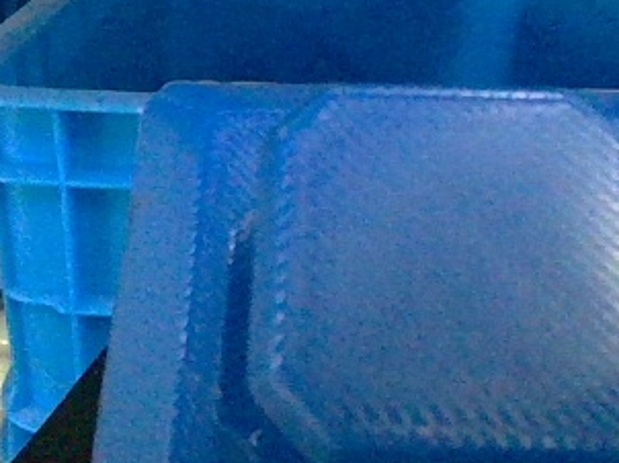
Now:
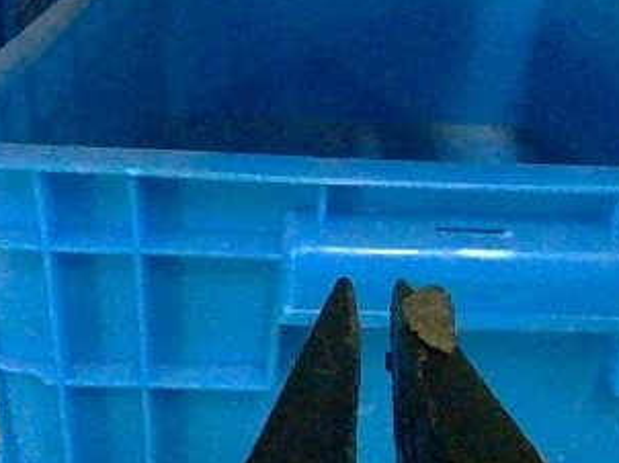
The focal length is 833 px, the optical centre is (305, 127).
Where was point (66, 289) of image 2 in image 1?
[80, 224]
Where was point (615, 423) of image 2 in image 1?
hidden
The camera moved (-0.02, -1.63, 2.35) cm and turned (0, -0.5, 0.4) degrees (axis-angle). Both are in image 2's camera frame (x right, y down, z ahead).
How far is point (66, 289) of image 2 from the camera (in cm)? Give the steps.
Same point in image 1: (80, 224)
Lens distortion: small
With the camera's turn undone = (80, 224) rotated by (0, 0.5, -0.4) degrees = (88, 225)
Parallax in y = 225 − 289 = -64 px
Pixels from centre = 225 − 127 = 98 px
Depth = (focal length × move down − pixels from centre × move ahead) ÷ parallax = (833 × (-1.63) − 98 × 2.35) ÷ (-64) = (-1357.79 − 230.3) ÷ (-64) = -1588.09 ÷ (-64) = 24.8 cm
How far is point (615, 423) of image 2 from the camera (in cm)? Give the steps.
Same point in image 1: hidden, so can't triangulate
Estimated depth ≈ 27.1 cm
